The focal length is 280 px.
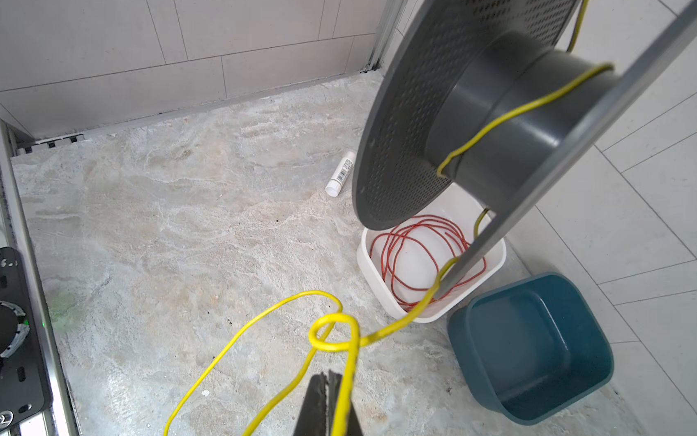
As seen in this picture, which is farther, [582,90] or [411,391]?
[411,391]

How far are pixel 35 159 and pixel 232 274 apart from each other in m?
0.335

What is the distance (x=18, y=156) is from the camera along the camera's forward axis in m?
0.391

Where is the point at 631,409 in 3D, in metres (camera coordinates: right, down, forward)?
(0.507, 0.321, 0.523)

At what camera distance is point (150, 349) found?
0.330 metres

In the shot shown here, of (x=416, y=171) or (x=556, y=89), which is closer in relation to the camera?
(x=556, y=89)

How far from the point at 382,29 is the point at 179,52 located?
1.445 feet

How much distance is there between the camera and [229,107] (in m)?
0.522

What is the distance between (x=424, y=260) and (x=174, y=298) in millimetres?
402

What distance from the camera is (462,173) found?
0.574 ft

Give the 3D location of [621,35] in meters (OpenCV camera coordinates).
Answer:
(0.348, -0.217, 0.401)

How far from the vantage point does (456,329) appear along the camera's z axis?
431 mm

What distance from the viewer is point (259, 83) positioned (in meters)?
0.609

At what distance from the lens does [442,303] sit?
428 mm

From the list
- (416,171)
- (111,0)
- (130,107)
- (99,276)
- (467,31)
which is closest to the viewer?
(467,31)

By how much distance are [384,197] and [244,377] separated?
1.020 ft

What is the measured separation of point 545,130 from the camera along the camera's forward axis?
143 millimetres

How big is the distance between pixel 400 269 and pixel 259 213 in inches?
10.05

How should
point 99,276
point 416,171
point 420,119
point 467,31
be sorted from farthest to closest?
point 99,276, point 416,171, point 420,119, point 467,31

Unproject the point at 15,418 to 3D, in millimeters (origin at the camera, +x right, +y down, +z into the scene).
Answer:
(-358, 200, 257)

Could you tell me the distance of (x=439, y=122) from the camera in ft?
0.556

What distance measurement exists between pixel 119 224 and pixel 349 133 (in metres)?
0.427

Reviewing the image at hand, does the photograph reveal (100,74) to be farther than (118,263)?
Yes
